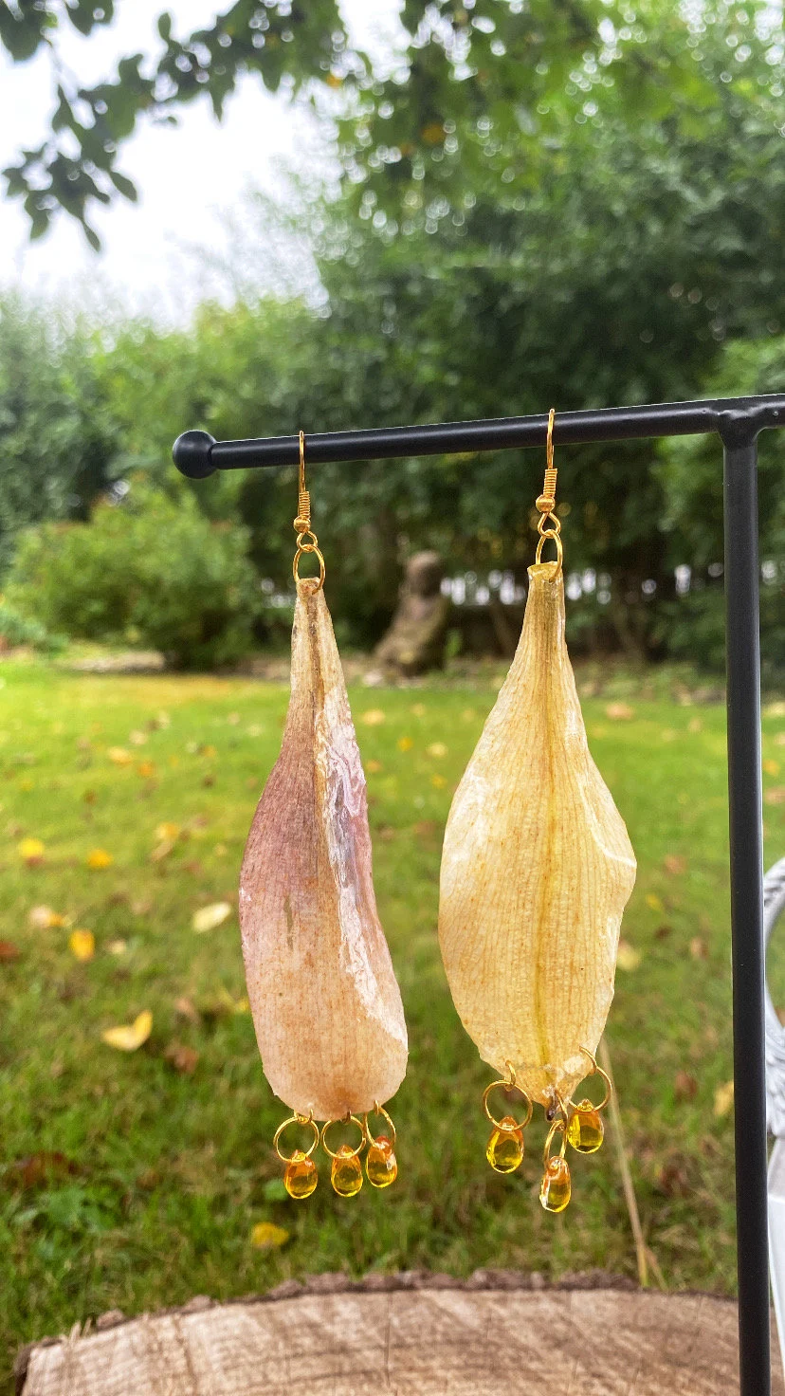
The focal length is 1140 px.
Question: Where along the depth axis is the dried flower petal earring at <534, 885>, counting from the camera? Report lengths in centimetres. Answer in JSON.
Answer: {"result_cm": 15.8}

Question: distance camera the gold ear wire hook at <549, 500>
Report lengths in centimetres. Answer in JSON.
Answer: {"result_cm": 15.8}

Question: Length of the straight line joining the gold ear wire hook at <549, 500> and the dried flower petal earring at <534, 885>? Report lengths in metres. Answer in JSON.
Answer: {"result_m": 0.053}

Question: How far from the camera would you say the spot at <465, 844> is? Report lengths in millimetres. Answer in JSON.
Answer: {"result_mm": 160}

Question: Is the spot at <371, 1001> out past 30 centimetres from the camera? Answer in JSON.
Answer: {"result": false}

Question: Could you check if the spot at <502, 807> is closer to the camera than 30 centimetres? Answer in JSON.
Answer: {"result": true}

